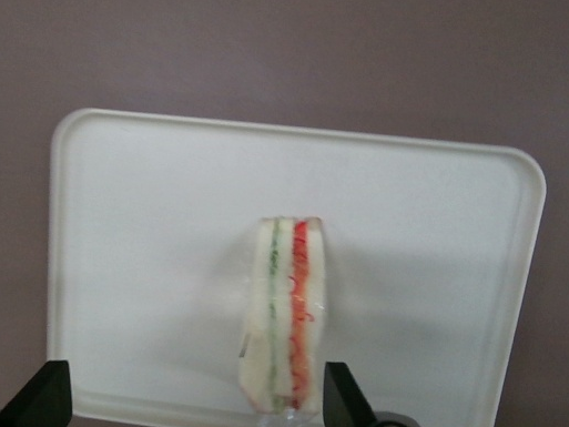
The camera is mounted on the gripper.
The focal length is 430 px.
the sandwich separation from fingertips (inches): 5.5
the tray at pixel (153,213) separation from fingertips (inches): 8.2
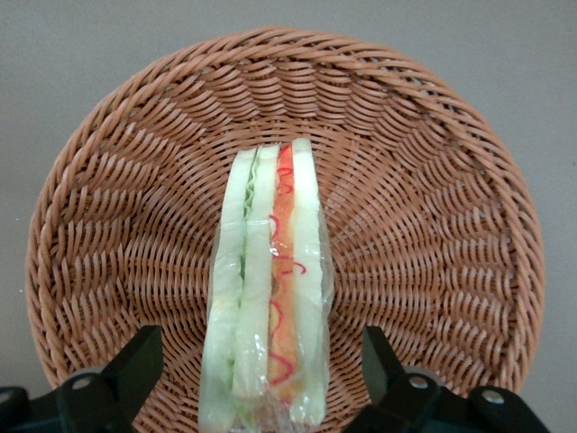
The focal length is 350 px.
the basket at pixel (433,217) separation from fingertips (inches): 5.5
